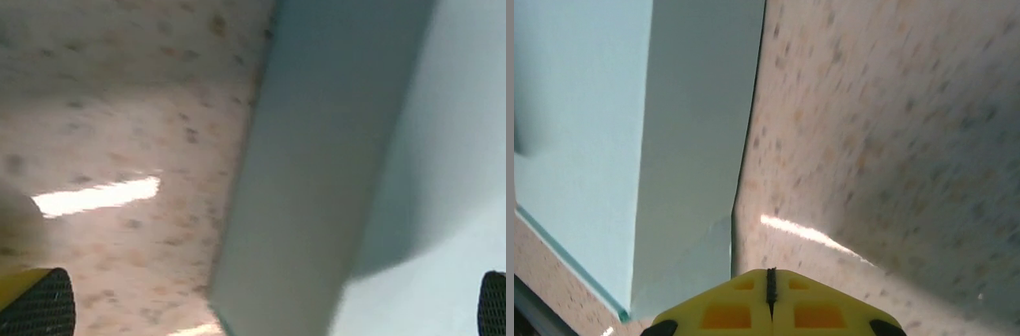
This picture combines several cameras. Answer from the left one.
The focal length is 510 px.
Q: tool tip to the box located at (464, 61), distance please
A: roughly 54 millimetres
